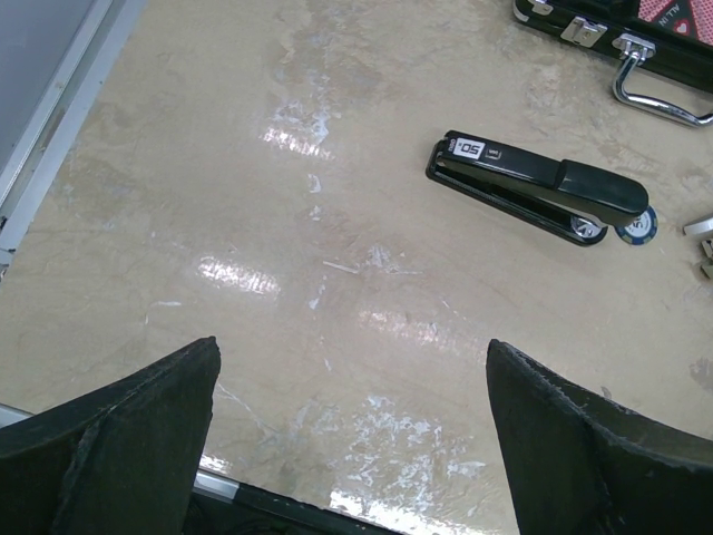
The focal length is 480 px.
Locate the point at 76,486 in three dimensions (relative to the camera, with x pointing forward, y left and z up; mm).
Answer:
(79, 45, -36)

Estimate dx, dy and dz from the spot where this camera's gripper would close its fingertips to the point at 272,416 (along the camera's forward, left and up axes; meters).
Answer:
(0.181, 0.056, -0.076)

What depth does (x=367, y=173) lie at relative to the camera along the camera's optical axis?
1.192ft

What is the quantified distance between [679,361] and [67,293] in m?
0.459

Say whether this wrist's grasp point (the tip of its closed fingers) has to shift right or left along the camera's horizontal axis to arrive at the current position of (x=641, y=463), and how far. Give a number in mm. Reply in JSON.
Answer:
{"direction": "right", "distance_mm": 39}

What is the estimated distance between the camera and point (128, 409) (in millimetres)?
95

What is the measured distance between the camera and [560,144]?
387mm

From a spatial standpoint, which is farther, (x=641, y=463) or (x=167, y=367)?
(x=167, y=367)

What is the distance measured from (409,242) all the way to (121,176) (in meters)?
0.209

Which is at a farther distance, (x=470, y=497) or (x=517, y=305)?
(x=517, y=305)

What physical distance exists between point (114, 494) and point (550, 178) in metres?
0.302

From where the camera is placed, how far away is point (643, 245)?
0.382m

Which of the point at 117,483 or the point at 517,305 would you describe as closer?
the point at 117,483

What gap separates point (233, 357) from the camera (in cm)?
33.2

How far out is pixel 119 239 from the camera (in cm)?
33.5

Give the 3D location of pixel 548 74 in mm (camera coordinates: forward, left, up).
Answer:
(395, -162, 163)

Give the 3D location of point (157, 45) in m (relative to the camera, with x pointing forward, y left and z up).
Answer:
(0.359, 0.147, 0.164)

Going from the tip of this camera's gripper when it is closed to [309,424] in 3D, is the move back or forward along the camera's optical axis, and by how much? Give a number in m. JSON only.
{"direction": "forward", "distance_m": 0.183}

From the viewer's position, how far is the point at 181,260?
1.108 ft

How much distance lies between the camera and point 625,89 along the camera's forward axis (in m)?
0.390

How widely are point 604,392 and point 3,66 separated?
19.56 inches

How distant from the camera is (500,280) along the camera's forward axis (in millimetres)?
363

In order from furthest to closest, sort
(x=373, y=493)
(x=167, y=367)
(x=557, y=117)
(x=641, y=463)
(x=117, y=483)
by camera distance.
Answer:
(x=557, y=117), (x=373, y=493), (x=167, y=367), (x=117, y=483), (x=641, y=463)

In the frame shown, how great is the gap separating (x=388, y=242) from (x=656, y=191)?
0.779 ft

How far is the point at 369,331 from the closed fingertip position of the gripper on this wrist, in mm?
199

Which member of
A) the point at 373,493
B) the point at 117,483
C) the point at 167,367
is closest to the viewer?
the point at 117,483
